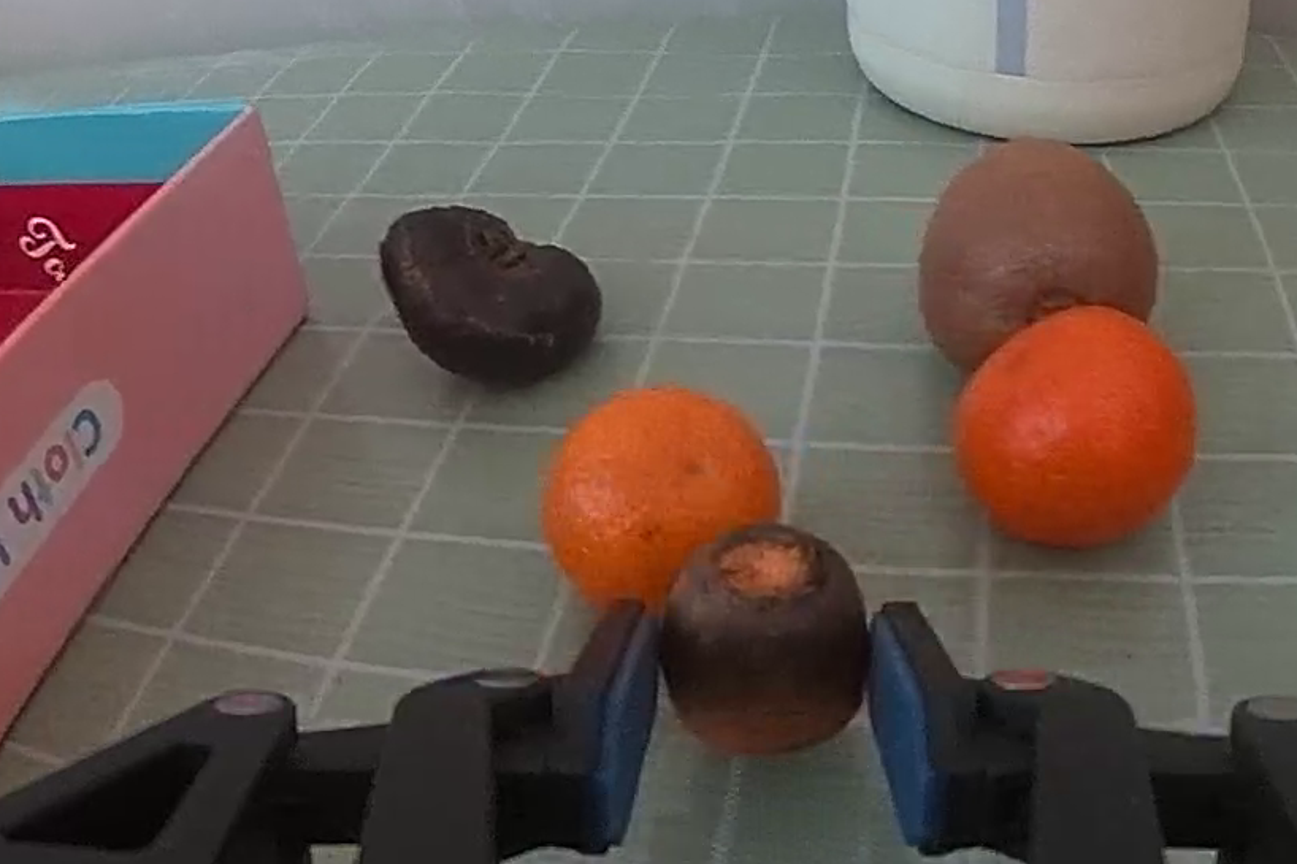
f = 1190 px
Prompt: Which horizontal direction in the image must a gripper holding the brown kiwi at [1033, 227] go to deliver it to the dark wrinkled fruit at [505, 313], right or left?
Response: left

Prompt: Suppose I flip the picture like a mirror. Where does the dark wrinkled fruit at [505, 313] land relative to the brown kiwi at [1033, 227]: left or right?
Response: right

